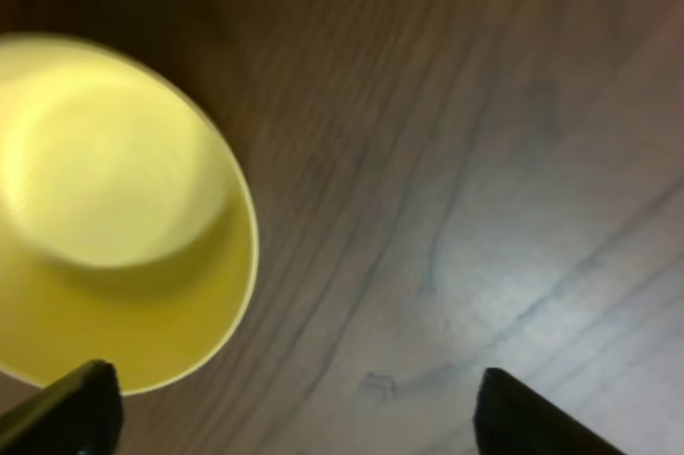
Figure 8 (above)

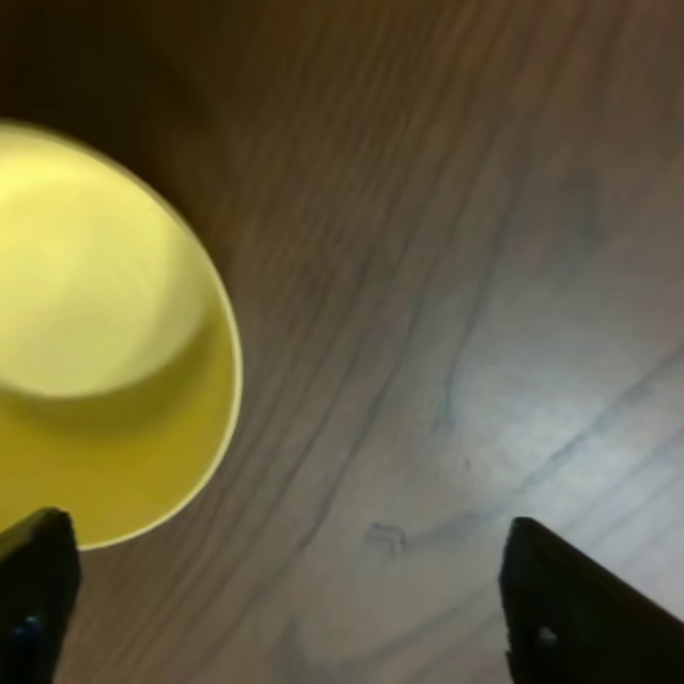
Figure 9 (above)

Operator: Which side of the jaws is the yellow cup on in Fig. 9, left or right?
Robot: left
